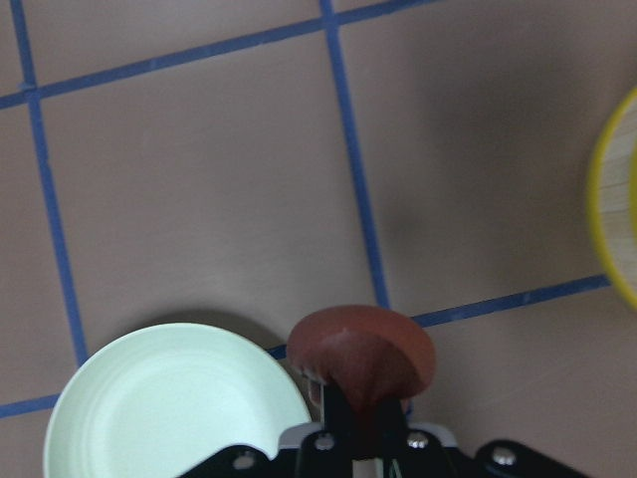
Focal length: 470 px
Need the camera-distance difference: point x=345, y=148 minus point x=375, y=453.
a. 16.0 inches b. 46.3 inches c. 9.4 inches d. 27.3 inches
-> c
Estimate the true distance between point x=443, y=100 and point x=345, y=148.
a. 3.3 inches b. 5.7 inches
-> a
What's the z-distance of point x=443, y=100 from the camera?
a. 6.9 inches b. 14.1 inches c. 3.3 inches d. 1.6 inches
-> b
